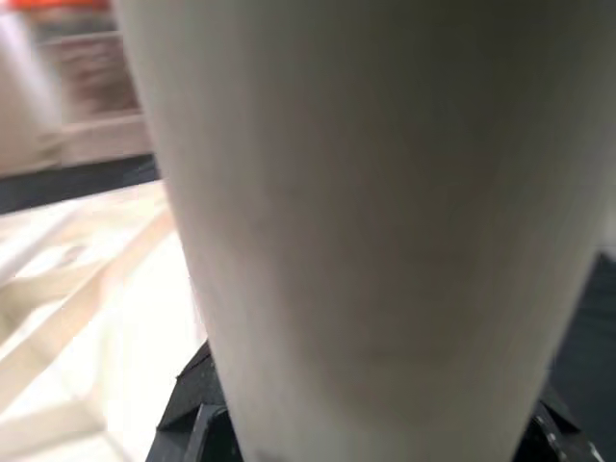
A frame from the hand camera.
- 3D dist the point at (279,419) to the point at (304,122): 48 mm
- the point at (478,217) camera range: 45 mm
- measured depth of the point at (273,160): 44 mm
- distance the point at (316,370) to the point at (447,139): 36 mm
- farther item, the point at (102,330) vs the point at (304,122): The point at (102,330)
